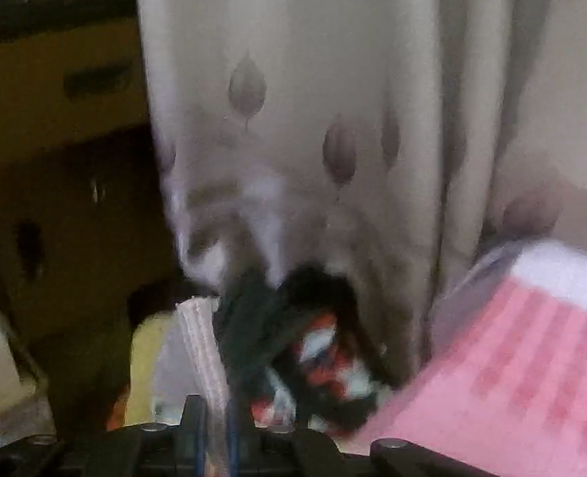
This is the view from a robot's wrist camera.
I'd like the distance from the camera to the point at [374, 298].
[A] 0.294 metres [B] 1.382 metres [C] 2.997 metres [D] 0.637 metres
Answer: D
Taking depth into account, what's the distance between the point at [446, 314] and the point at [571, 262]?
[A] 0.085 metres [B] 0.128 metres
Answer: B
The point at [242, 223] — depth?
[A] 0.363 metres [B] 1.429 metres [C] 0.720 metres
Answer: C
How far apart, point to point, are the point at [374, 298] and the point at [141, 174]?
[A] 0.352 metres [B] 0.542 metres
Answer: A
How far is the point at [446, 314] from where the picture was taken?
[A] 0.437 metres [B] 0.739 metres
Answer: A
